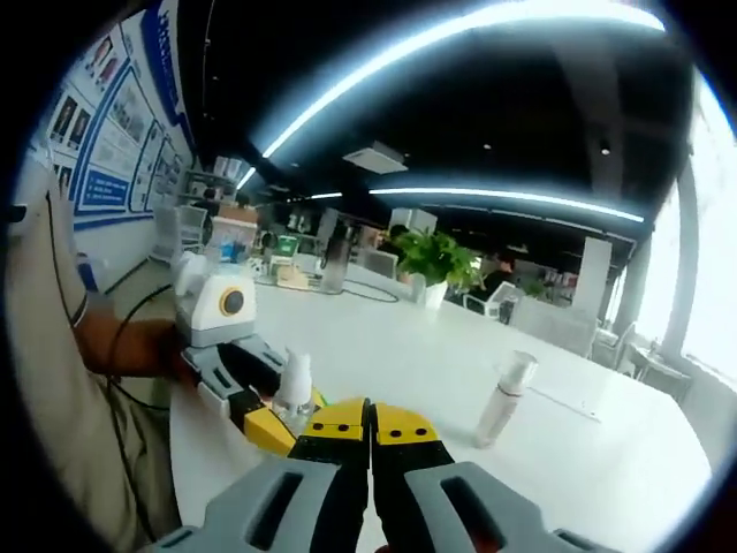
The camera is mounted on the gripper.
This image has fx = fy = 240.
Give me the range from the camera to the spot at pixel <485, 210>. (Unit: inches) ~196.0 in
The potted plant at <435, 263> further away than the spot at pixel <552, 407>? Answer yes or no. yes
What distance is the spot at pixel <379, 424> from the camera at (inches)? ~3.2 in
